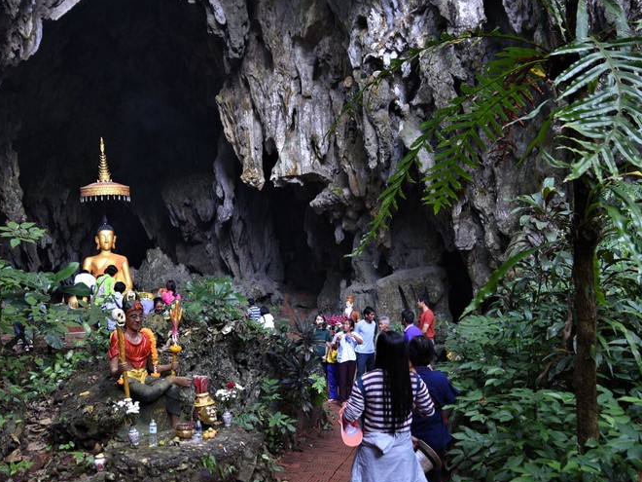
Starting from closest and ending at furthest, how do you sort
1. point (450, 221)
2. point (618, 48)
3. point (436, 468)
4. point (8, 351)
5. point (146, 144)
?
1. point (618, 48)
2. point (436, 468)
3. point (8, 351)
4. point (450, 221)
5. point (146, 144)

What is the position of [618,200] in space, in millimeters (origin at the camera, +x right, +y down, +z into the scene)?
(1109, -151, 2159)

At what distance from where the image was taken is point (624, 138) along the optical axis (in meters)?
1.45

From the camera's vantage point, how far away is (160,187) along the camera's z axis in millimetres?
17308

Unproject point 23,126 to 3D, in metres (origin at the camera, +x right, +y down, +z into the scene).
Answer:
(-8.12, -3.13, 15.34)

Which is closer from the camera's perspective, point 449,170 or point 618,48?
point 618,48

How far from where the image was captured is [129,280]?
38.3 feet

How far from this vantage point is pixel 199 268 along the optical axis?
17.3 m

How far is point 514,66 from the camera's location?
2.08 meters

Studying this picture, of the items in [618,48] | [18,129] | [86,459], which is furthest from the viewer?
[18,129]

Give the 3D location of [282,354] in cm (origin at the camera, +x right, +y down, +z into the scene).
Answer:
(-44, 128, 634)

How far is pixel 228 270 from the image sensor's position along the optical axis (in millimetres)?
16843

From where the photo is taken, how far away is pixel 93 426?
4436 mm

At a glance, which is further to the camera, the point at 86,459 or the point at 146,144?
the point at 146,144

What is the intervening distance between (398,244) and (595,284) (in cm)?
1113

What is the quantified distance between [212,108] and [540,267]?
14.0 m

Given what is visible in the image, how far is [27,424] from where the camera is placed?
4.80 meters

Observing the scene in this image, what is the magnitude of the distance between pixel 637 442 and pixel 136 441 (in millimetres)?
3372

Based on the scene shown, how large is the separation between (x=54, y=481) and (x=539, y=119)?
892 centimetres

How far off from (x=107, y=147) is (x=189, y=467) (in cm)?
1508

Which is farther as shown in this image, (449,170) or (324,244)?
(324,244)

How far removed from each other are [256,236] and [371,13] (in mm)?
7373

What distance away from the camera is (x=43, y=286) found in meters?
5.67
